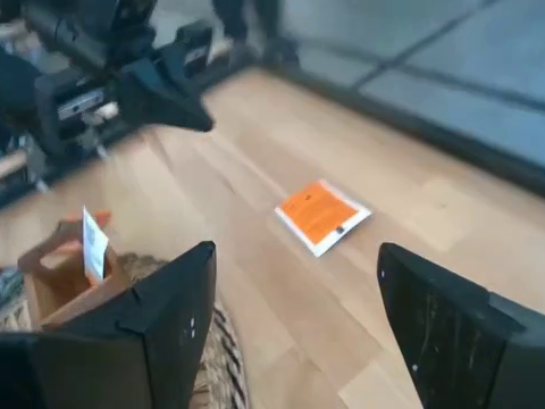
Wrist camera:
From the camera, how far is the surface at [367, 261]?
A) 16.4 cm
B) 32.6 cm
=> B
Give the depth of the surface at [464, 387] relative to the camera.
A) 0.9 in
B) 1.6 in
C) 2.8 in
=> C
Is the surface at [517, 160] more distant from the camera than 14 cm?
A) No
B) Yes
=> B
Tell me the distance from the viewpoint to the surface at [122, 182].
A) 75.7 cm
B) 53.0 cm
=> B
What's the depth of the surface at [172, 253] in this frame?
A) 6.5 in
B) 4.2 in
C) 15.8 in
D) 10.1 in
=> C
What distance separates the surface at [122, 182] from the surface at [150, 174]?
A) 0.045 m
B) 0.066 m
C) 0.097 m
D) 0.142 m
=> A
